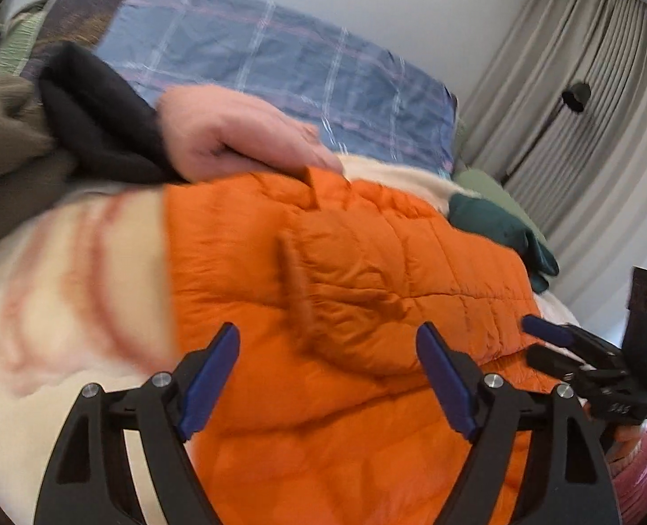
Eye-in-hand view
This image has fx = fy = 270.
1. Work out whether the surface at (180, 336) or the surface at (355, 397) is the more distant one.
The surface at (355, 397).
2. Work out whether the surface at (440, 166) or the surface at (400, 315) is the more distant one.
The surface at (440, 166).
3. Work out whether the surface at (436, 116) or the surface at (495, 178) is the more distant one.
The surface at (495, 178).
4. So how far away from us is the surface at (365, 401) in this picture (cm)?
Roughly 17.5 centimeters.
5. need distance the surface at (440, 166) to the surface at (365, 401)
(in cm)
Roughly 117.7 centimeters.
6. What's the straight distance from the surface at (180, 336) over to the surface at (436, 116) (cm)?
Roughly 130.7 centimeters.
